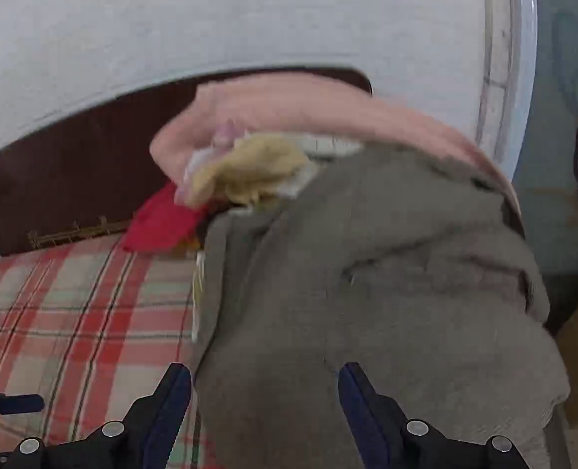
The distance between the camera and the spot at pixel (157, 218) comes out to 0.389 m.
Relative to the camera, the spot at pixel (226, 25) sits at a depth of 0.340 m.
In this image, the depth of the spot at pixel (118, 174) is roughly 0.459 m.
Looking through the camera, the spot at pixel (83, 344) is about 0.298 m away.
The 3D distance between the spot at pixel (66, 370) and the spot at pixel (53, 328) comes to 0.085 m.
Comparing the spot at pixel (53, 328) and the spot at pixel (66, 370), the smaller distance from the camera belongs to the spot at pixel (66, 370).
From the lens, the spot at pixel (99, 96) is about 0.376 m away.
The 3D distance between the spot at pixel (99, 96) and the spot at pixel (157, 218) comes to 0.231 m.
